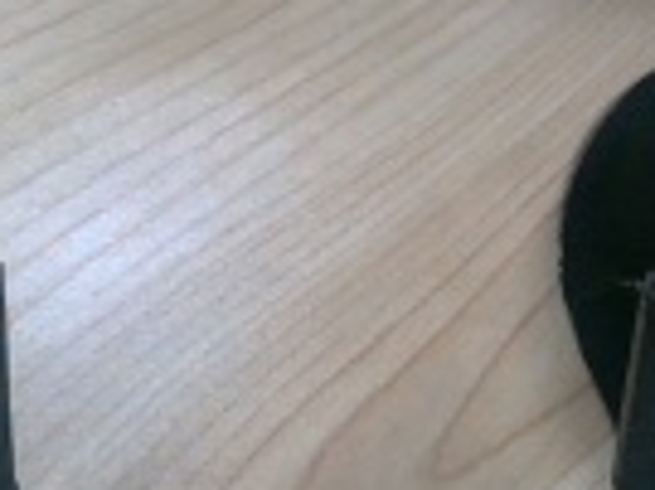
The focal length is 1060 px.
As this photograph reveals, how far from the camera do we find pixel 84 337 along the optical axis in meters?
0.13

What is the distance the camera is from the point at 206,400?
0.13 meters

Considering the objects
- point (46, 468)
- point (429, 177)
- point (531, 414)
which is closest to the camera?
point (46, 468)

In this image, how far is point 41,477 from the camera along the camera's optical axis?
11.9 centimetres

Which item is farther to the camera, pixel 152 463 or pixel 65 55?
pixel 65 55

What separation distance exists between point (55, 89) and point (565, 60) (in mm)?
94

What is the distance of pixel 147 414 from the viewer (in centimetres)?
12.9

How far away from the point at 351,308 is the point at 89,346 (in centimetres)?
3.8

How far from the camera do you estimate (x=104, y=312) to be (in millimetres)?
135

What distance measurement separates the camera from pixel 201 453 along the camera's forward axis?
0.13 meters

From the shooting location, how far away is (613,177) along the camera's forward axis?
0.18 meters

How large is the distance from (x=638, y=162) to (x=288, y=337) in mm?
75

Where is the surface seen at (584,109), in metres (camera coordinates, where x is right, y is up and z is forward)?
(0.044, 0.024, 0.192)

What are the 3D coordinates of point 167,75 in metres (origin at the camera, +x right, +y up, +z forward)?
(-0.025, 0.026, 0.166)

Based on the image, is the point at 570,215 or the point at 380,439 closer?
the point at 380,439

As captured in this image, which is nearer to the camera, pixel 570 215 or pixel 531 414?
pixel 531 414

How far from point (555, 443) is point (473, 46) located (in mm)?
79

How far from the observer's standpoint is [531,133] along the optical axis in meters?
0.18

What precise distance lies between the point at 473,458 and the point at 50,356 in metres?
0.06

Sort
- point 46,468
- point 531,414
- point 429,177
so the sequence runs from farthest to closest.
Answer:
1. point 429,177
2. point 531,414
3. point 46,468

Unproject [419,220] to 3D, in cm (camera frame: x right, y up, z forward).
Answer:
(1.4, 0.3, 16.3)

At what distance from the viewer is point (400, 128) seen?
174 mm

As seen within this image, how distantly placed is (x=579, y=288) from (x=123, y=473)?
77 mm
